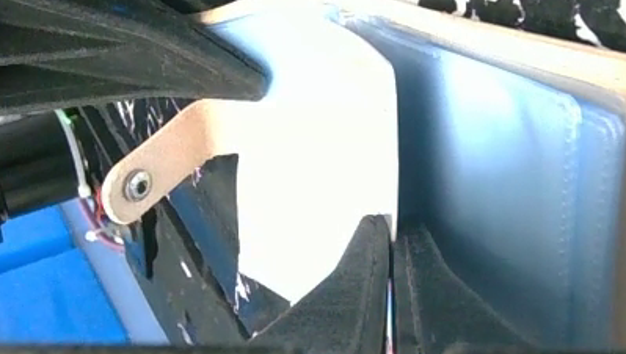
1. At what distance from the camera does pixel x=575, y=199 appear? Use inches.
Roughly 4.3 inches from the viewpoint.
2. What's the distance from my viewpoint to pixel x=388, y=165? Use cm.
Roughly 14.9 centimeters from the viewpoint.
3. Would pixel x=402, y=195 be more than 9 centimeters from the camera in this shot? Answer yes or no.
yes
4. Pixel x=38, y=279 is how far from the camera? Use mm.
About 683 millimeters.
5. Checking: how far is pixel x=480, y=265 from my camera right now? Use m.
Roughly 0.134 meters.
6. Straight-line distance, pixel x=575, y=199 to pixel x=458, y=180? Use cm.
Around 2.8 centimeters, point to point.
